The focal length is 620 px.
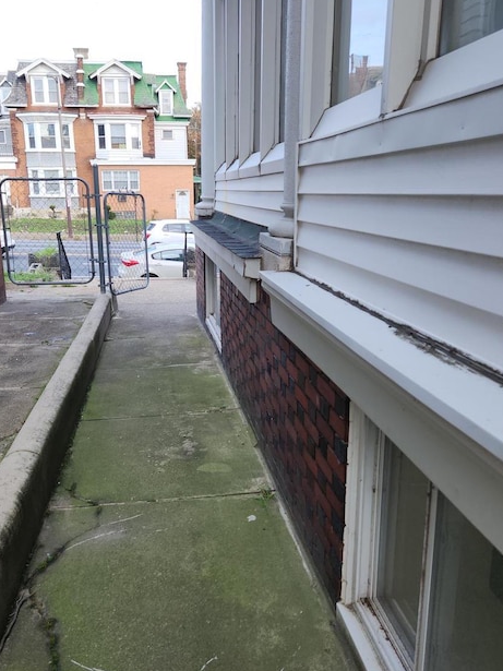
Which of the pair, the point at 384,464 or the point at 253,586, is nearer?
the point at 384,464

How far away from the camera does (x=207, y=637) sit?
8.58ft

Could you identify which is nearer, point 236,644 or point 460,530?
point 460,530

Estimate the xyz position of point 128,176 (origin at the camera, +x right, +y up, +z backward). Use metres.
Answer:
(-7.57, 9.74, -37.94)

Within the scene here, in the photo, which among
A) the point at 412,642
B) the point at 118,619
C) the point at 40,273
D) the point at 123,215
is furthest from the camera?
the point at 123,215

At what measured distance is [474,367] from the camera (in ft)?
4.90

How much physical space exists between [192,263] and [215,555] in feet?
48.4

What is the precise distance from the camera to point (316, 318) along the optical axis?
2253mm

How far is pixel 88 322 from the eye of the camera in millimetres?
7719

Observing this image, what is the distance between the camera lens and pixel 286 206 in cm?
331

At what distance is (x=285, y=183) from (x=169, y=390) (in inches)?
126

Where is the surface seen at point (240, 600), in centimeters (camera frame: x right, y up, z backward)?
(-5, -126, -287)

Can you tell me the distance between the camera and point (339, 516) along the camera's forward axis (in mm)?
2589

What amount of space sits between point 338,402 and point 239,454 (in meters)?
2.07

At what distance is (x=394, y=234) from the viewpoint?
77.8 inches

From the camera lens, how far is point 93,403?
5614 millimetres

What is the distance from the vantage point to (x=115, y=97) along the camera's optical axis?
3834 cm

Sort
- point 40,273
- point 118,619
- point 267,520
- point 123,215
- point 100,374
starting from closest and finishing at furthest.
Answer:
1. point 118,619
2. point 267,520
3. point 100,374
4. point 40,273
5. point 123,215

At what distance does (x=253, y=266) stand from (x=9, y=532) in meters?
1.93

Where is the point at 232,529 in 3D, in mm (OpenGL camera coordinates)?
(-106, -1109, -3474)

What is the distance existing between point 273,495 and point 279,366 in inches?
33.3

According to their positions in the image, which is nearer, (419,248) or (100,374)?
(419,248)

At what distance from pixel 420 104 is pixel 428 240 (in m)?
0.38
